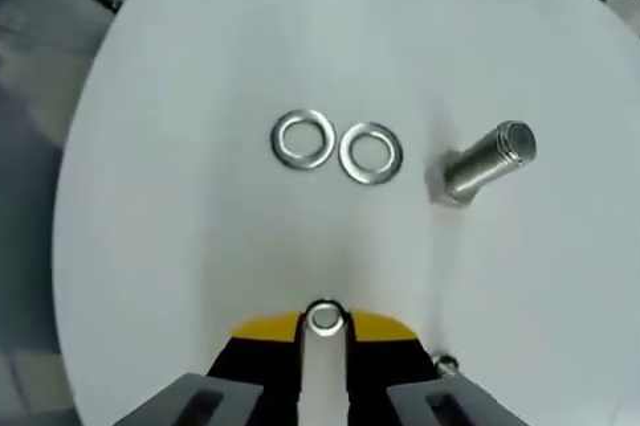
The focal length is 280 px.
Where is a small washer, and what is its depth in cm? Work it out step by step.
Pixel: (373, 130)
Edges: (339, 153), (402, 153)
Apparent size = 402 - 339 = 63 px
Real size ≈ 3.5 cm
Distance from the camera = focal length * real size / apparent size = 280 * 3.5 / 63 = 15.6 cm
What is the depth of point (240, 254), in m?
0.14
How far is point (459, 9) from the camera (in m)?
0.18
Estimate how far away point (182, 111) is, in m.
0.16
